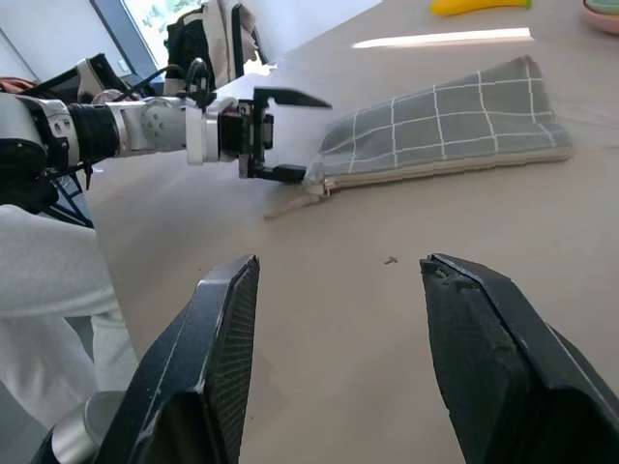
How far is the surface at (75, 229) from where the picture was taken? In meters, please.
0.735 meters.

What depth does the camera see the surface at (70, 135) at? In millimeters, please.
That's 344 millimeters.

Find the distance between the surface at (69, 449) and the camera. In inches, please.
That's 13.8 inches.

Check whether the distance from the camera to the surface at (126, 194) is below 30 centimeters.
No.

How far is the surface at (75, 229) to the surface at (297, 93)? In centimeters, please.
Around 58.5 centimeters.

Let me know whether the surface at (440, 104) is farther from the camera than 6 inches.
Yes.

